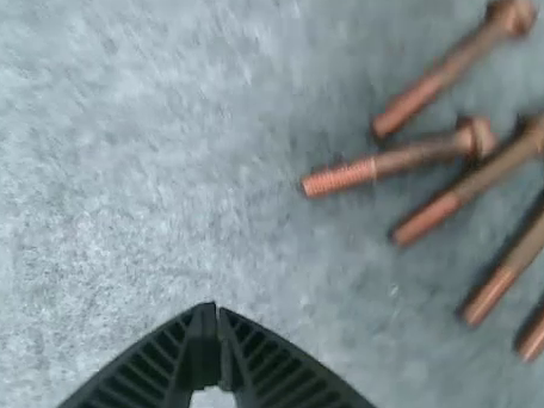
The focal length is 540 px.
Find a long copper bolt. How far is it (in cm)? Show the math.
Position in the image: (473, 138)
Opposite edges: (303, 178), (493, 133)
Apparent span = sqrt((493 - 303)^2 + (178 - 133)^2) = 195 px
Physical span: about 7.2 cm
Distance from the camera = focal length * physical span / apparent span = 540 * 7.2 / 195 = 19.9 cm
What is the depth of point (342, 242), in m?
0.22
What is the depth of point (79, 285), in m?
0.22
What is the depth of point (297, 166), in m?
0.22
